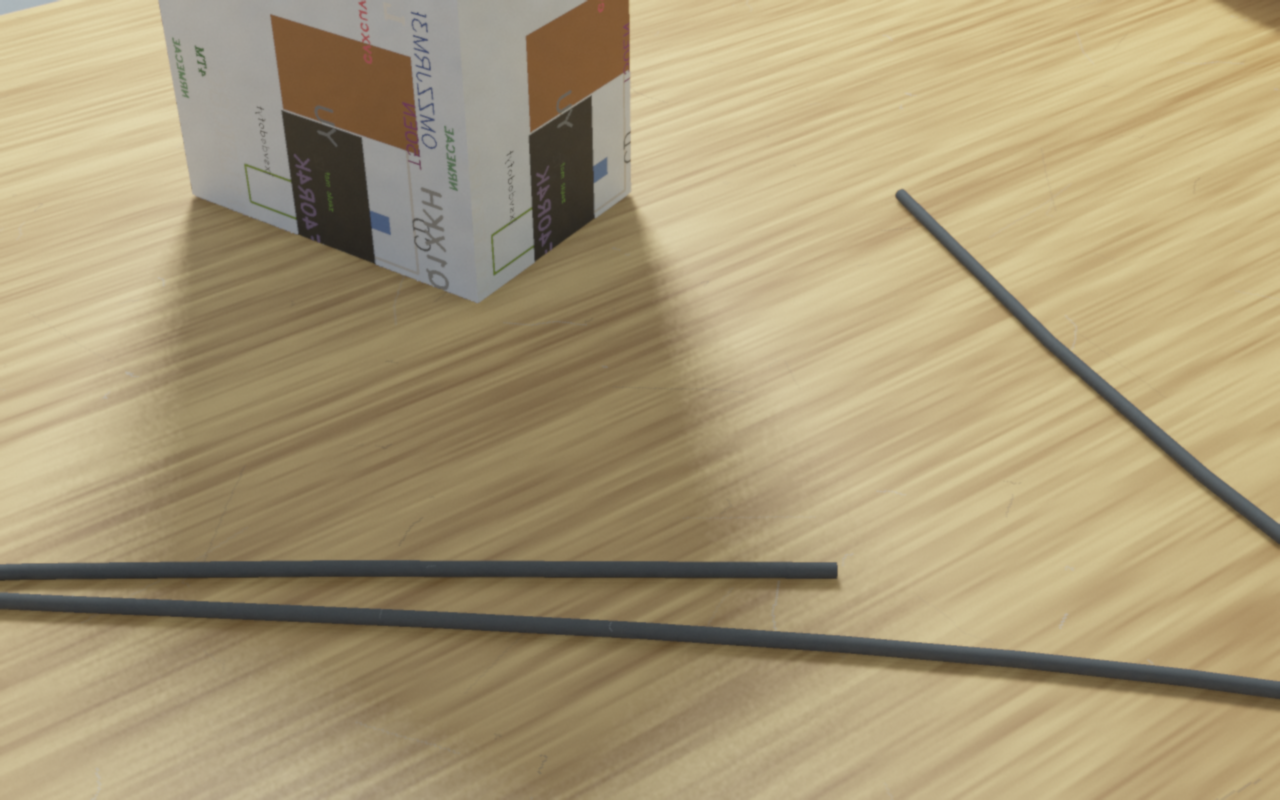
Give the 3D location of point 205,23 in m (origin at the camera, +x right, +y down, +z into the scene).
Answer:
(-0.098, -0.085, 0.394)

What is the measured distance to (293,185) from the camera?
405 mm

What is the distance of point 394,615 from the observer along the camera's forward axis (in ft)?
0.996

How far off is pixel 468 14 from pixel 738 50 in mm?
160

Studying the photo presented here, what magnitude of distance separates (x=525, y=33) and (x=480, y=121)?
2.1 centimetres

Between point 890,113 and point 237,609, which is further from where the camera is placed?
point 890,113

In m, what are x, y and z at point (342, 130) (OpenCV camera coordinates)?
(-0.066, -0.059, 0.386)

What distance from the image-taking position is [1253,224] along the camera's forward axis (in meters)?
0.417

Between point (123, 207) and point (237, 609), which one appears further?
point (123, 207)

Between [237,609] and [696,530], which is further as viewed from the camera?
[696,530]

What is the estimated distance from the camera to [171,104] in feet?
1.546

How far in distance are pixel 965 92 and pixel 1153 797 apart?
0.249 m

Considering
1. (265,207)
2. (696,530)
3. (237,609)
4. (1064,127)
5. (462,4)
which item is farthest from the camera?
(1064,127)

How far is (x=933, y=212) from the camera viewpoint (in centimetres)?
42.2

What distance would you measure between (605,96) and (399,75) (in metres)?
0.057

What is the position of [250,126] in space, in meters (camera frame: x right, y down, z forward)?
(-0.090, -0.063, 0.403)

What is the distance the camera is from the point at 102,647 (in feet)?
0.990

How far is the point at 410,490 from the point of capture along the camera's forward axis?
1.103 ft

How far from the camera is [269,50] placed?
38.6 cm

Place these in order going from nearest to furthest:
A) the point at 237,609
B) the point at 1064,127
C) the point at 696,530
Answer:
the point at 237,609 < the point at 696,530 < the point at 1064,127

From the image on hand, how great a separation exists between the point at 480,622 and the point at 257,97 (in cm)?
15.5

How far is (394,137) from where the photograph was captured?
37.7 cm

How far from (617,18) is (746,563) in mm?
146
